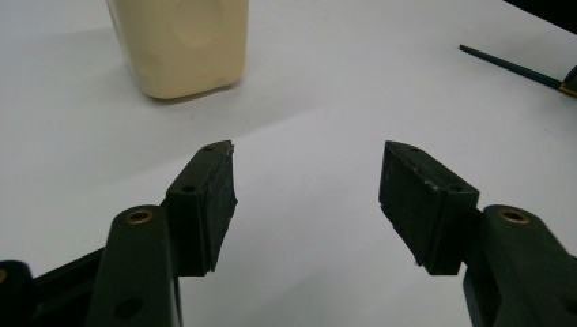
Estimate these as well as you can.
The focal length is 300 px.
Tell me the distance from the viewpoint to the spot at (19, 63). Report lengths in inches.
It's roughly 8.7 in from the lens.
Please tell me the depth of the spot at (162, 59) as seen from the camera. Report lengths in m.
Around 0.185 m.
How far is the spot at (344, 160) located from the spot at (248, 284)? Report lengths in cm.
I get 10.5 cm.
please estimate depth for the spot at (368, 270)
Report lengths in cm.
Estimated at 15.7 cm.
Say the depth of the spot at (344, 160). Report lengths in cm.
The camera is 20.6 cm from the spot at (344, 160).
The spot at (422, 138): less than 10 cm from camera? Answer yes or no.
No
